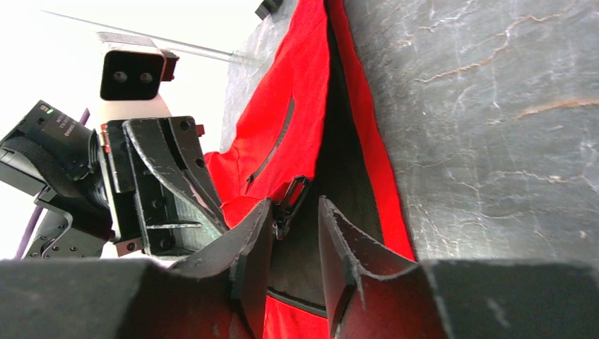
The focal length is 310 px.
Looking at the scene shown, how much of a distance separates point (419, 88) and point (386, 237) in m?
0.10

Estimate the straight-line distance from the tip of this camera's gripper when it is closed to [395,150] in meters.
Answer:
0.09

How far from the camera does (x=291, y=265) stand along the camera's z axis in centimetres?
33.0

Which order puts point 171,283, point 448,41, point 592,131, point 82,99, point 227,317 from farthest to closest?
point 82,99 > point 448,41 > point 592,131 > point 227,317 > point 171,283

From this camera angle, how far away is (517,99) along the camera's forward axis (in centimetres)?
13.3

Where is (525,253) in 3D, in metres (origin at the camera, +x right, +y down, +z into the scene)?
(0.094, 0.034, 0.125)

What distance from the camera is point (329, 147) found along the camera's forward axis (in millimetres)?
272

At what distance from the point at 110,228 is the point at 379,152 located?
25.9 cm

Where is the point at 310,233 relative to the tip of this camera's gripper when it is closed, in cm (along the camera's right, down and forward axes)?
(1.4, 4.4, 14.4)

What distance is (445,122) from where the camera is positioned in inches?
6.54

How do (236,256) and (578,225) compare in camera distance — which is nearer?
(236,256)

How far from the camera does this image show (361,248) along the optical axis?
0.09 metres

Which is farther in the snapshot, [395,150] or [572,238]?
[395,150]

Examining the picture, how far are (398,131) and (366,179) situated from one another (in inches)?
1.65

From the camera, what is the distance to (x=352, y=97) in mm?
245

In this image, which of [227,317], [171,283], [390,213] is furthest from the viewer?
[390,213]

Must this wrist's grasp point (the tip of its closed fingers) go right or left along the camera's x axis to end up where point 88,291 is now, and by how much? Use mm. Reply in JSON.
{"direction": "left", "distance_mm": 21}

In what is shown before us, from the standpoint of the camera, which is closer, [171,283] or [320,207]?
[171,283]

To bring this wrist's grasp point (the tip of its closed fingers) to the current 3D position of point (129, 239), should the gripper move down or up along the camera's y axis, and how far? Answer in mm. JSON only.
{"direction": "down", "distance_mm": 33}

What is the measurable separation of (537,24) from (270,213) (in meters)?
0.14

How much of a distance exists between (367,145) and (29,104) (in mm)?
831

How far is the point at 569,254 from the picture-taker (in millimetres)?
112

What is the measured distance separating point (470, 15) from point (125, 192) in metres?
0.24

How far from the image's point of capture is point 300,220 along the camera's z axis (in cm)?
31.5

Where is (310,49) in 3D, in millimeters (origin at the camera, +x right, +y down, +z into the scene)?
(12, -114, 287)

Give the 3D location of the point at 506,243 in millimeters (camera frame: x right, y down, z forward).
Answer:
(91, 32, 132)

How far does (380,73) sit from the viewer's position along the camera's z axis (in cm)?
22.0
